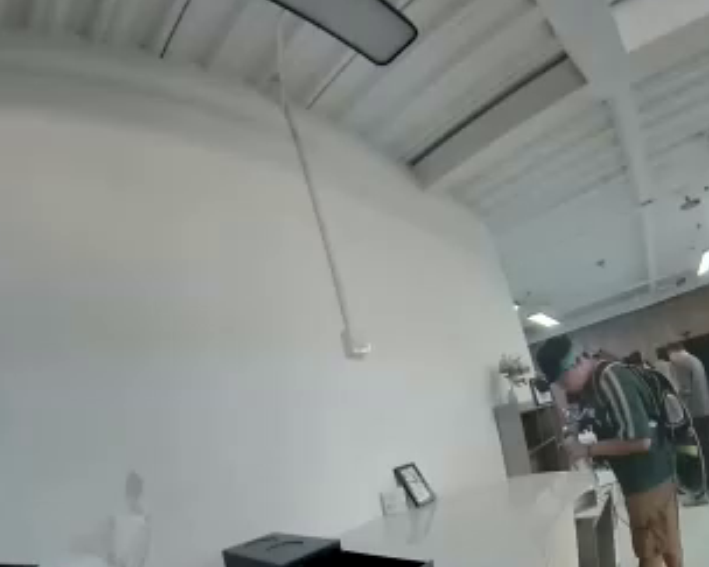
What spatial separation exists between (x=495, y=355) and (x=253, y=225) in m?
1.607

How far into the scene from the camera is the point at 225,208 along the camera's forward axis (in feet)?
3.562

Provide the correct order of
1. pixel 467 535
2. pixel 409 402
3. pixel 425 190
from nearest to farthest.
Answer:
pixel 467 535, pixel 409 402, pixel 425 190

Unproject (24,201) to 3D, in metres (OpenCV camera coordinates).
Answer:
(-0.760, -0.265, 0.669)

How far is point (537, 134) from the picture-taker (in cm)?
235.6

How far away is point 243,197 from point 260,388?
2.129 feet

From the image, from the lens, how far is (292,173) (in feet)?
4.662

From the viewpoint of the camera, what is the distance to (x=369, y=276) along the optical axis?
144.5cm

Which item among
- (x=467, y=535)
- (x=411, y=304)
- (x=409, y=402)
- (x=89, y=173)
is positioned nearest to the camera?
(x=467, y=535)

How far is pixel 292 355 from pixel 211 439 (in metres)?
0.355

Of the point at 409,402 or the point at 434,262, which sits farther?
the point at 434,262

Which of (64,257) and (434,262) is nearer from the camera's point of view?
(64,257)

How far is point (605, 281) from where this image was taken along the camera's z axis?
201.39 inches

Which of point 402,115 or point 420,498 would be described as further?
point 402,115

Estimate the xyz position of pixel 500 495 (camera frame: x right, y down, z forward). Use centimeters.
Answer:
(49.4, 63.3, 95.7)

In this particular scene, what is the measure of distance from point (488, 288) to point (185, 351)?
83.38 inches

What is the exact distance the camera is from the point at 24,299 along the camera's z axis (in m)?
0.569

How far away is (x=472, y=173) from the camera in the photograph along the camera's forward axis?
262.1 centimetres

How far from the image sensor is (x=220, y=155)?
3.935 ft

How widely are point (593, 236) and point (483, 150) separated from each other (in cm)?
258.7

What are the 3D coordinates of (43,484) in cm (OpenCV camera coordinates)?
(-57.4, 32.4, 41.8)

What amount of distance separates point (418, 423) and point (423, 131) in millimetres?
1693

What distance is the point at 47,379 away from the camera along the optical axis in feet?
1.722
